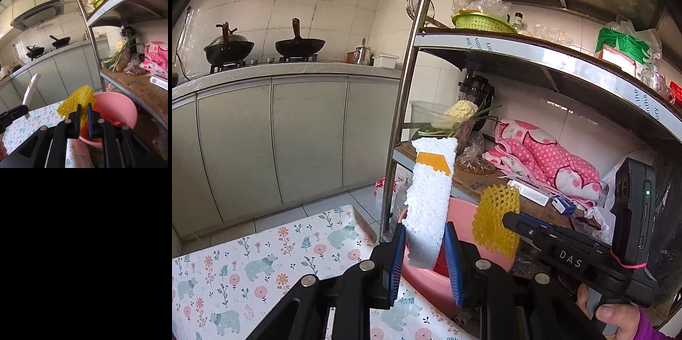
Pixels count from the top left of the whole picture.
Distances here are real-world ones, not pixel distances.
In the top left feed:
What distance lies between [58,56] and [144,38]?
3.082 feet

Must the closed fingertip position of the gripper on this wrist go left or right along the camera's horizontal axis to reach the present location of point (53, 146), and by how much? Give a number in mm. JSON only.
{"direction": "left", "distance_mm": 24}

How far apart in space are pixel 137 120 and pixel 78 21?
1792 mm

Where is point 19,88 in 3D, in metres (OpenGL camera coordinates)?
(-0.983, -0.069, -0.911)

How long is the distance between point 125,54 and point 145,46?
8.15 inches

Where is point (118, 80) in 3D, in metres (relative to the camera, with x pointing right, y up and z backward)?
(0.178, 0.020, -0.388)

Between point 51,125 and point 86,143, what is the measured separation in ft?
0.565

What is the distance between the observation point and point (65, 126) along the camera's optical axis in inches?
2.69

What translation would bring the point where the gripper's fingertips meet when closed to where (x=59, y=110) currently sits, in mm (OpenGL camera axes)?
(-47, -11, -10)

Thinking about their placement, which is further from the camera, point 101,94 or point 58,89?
point 58,89

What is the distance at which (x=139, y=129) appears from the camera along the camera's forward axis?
1.319 ft

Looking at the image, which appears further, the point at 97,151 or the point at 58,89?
the point at 58,89

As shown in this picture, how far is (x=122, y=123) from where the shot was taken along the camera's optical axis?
308 mm

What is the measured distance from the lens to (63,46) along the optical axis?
1.113 m

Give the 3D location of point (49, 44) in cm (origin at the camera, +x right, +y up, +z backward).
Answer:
(-66.4, 74.9, -128.8)

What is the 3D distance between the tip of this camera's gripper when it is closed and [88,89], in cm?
3.0

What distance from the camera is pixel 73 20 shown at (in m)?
1.193

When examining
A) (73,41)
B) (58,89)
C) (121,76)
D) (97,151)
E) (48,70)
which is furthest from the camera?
(73,41)

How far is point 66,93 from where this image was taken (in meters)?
1.137

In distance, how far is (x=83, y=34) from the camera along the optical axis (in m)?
1.355

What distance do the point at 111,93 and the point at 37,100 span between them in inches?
44.72

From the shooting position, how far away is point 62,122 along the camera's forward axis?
7.3 centimetres

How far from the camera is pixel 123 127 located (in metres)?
0.065

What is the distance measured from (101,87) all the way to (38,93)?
960 millimetres

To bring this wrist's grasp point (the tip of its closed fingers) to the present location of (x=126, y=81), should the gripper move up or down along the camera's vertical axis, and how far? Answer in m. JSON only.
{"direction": "up", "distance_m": 0.049}

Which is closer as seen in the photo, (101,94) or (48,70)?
(101,94)

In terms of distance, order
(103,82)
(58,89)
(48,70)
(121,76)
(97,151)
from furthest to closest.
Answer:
(58,89) → (48,70) → (103,82) → (121,76) → (97,151)
